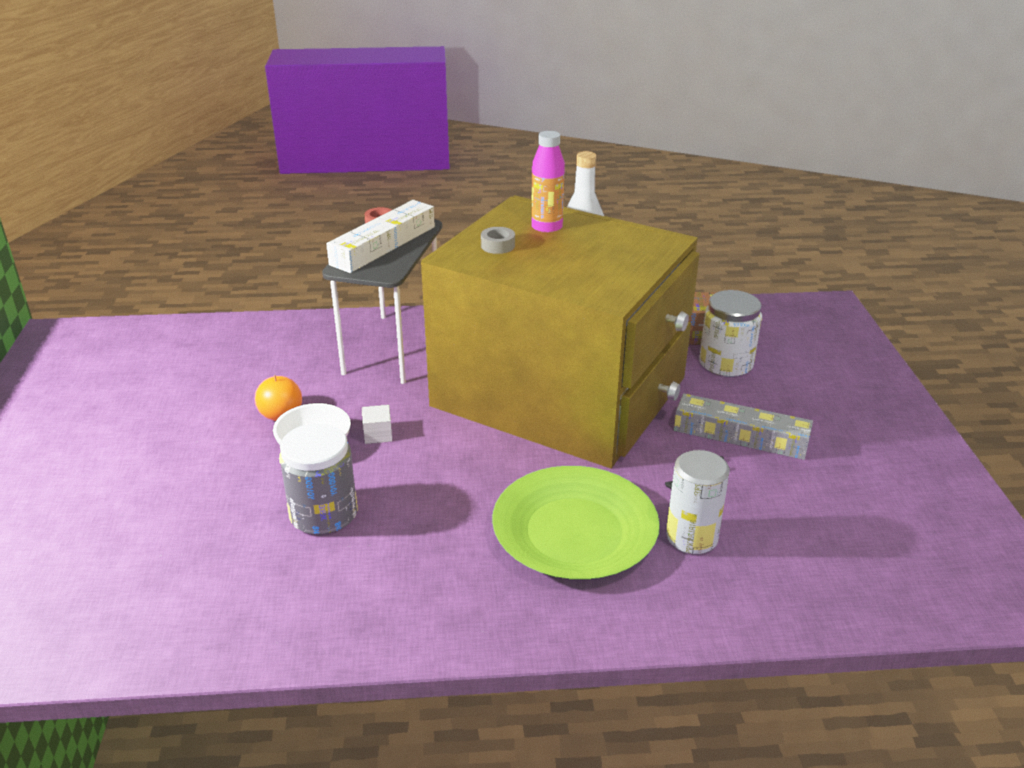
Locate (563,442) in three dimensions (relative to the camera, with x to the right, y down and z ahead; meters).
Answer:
(0.074, 0.084, 1.398)

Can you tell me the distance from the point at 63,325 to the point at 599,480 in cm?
100.3

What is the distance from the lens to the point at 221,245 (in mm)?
3841

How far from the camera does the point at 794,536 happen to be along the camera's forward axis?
4.147ft

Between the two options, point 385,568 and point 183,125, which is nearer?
point 385,568

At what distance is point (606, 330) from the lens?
1261 millimetres

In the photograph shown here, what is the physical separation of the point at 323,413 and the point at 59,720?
858 millimetres

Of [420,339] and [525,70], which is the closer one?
[420,339]

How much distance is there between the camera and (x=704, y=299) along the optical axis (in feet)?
5.42

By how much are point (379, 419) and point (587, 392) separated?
1.008 feet

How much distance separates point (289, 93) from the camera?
13.915 ft

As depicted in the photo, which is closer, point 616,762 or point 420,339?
point 420,339

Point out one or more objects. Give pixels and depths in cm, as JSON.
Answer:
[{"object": "plate", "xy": [575, 522], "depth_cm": 127.9}, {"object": "block", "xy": [377, 424], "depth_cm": 140.6}]

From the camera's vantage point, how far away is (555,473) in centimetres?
133.7

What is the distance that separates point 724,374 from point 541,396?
0.35 m

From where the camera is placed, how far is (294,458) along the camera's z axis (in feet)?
3.94

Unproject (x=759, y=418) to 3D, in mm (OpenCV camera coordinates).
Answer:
(359, 50, 1411)

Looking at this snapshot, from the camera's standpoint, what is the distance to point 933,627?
44.78 inches
